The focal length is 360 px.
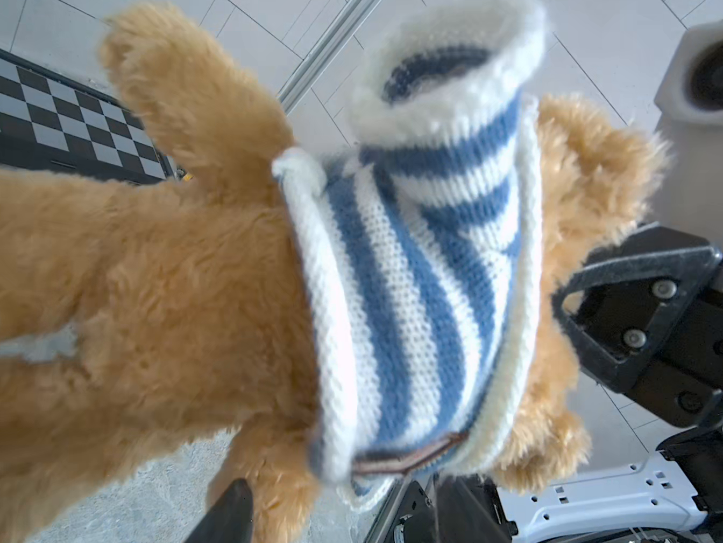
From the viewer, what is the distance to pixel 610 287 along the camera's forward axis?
160mm

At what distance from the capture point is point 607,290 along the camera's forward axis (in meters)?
0.162

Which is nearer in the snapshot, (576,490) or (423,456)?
(423,456)

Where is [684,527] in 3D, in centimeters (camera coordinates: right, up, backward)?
(32.7, -24.3, -37.1)

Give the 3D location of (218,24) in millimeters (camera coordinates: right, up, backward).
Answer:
(-245, 388, -615)

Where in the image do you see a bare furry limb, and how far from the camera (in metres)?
(191,101), 0.100 metres

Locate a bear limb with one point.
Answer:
(269, 493)

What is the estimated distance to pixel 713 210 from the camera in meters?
0.161

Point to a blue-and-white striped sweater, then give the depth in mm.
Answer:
(403, 281), 78 mm

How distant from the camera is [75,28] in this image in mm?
488

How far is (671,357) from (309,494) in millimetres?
162

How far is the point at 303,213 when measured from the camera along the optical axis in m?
0.082

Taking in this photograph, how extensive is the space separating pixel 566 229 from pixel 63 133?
491mm

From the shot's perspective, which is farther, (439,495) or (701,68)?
(701,68)

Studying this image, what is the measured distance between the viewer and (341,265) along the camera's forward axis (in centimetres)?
8.0

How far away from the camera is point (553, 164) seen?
106 millimetres

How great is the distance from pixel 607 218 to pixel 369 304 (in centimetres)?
8.0

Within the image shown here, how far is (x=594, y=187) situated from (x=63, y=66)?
690 mm

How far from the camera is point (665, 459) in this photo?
1.334 feet

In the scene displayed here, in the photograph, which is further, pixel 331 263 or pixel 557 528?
pixel 557 528
